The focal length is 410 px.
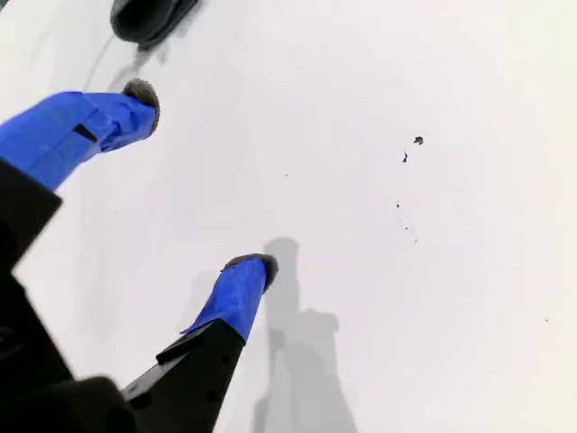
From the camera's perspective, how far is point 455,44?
16.7cm

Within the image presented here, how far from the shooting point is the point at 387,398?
153 millimetres

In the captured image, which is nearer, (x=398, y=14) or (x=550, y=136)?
(x=550, y=136)

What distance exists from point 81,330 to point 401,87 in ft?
0.758

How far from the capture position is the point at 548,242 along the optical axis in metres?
0.134

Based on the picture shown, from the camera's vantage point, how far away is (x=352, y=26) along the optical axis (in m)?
0.196

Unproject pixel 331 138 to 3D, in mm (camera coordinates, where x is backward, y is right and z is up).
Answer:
(-191, 18, 36)

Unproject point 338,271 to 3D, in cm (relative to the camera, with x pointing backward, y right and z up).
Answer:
(-17.5, 2.0, -2.4)

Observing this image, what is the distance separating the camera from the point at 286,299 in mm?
187

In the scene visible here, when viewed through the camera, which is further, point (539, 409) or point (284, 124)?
point (284, 124)

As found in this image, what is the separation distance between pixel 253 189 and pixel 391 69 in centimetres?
8.6

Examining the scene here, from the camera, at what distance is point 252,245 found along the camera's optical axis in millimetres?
200

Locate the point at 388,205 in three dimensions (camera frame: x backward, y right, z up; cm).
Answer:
(-16.9, 4.0, 0.5)

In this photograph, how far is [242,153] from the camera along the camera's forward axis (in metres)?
0.216

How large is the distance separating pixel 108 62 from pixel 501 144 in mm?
279

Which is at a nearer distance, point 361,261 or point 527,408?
point 527,408

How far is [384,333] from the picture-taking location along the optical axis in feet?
0.521

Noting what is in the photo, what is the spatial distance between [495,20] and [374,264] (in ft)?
0.351

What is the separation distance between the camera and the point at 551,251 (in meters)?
0.133

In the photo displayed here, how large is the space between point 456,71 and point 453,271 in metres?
0.080
